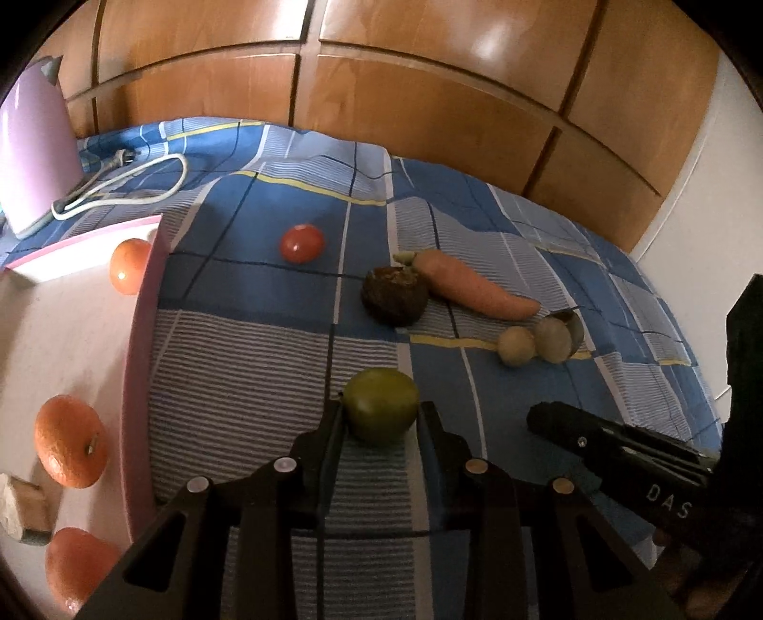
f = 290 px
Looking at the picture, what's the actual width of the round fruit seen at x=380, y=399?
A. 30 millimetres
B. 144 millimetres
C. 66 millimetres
A.
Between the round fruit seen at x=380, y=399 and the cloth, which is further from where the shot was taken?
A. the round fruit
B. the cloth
B.
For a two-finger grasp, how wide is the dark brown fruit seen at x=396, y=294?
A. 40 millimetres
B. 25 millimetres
A.
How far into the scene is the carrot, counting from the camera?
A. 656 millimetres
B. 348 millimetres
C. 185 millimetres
C.
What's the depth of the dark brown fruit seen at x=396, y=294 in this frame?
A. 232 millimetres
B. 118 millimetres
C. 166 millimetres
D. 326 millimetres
C.
